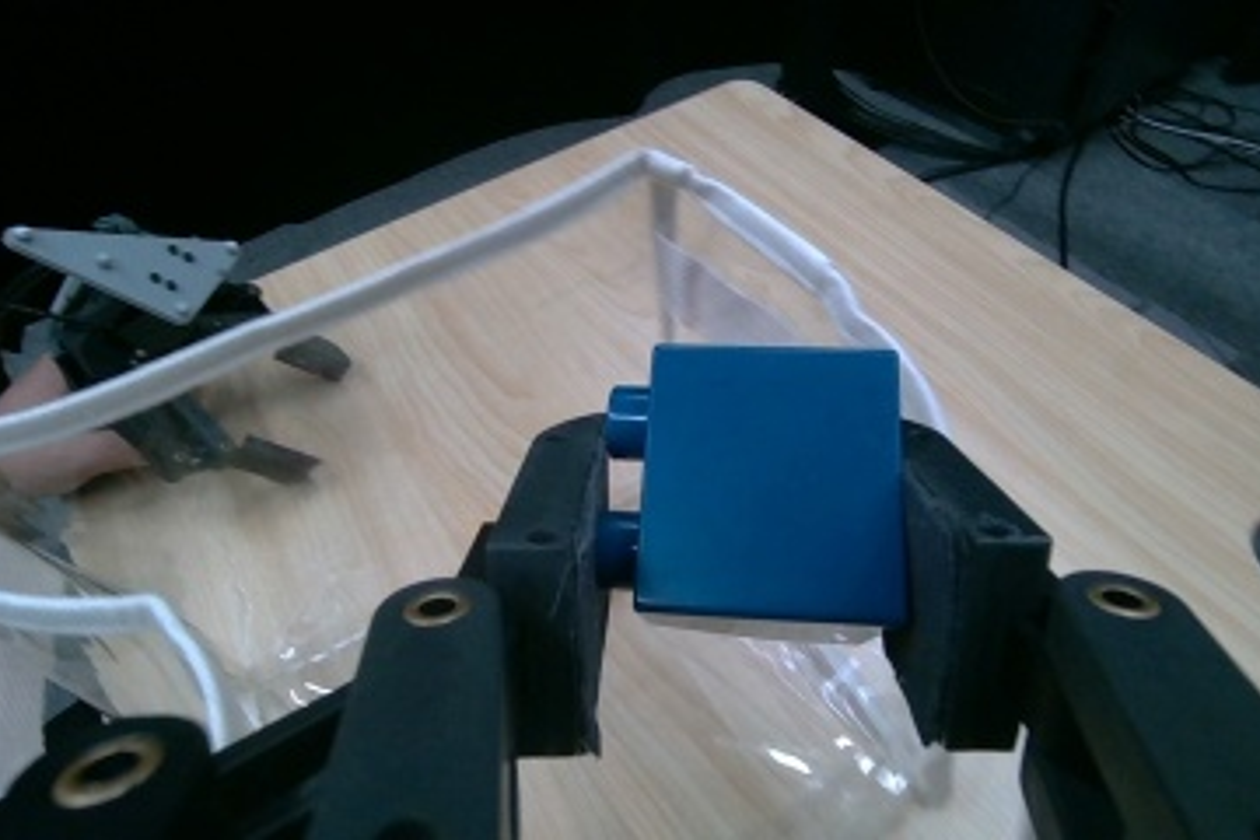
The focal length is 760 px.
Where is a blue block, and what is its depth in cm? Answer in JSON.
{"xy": [775, 533], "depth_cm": 9.0}
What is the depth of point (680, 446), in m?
0.094
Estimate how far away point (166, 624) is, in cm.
16.2
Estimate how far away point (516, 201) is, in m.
0.590
